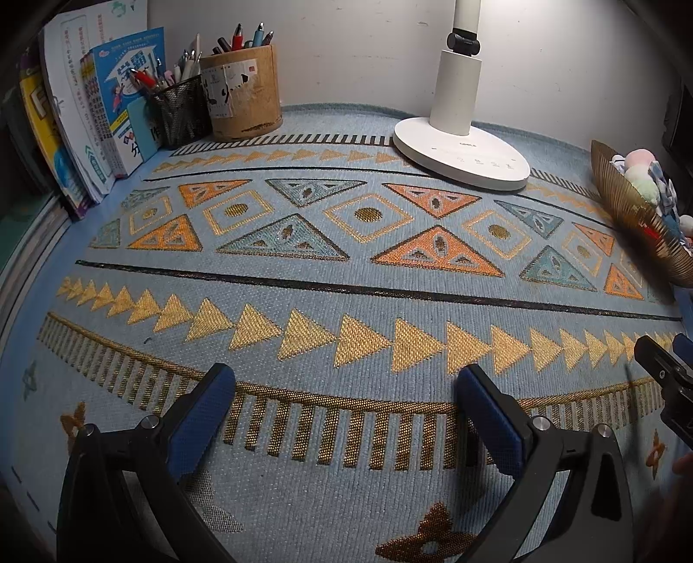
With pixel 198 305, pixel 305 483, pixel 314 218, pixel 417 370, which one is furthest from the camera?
pixel 314 218

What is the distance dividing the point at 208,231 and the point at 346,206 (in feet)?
0.337

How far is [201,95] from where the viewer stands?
0.258 metres

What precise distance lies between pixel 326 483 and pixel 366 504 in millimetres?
19

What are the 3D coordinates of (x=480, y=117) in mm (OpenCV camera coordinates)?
(194, -244, 283)

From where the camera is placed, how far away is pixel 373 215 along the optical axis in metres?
0.180

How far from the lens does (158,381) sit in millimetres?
108

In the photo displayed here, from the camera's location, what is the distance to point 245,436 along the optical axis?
9.6cm

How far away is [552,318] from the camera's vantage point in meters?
0.128

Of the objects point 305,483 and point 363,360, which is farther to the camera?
point 363,360

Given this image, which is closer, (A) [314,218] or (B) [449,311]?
(B) [449,311]

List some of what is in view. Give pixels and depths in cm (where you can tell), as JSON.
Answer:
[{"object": "black mesh pen cup", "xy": [179, 108]}, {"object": "cork pen holder", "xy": [243, 93], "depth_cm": 22.5}, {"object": "patterned blue mat", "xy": [347, 277], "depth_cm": 14.7}]

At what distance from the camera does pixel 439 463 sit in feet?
0.292

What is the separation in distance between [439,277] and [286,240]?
0.097 m

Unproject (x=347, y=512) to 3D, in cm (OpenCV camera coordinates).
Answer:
(0.2, 8.8, 7.8)

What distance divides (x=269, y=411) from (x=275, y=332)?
0.039 m

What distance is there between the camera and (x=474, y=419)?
3.45 inches

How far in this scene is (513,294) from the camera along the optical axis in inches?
5.49
